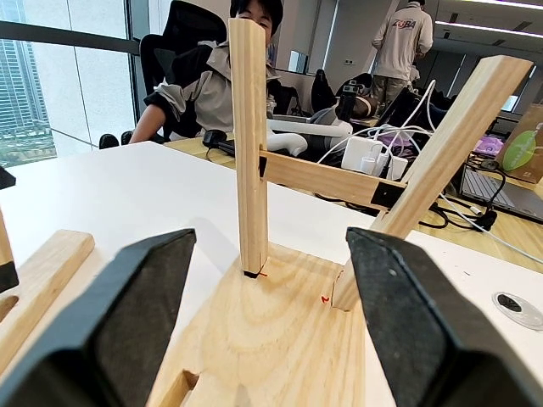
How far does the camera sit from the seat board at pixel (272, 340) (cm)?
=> 19.5 centimeters.
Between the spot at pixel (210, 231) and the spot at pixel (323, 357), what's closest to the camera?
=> The spot at pixel (323, 357).
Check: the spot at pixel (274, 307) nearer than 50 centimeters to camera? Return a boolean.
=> True
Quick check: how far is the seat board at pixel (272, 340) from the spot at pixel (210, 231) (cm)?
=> 19.0 centimeters.
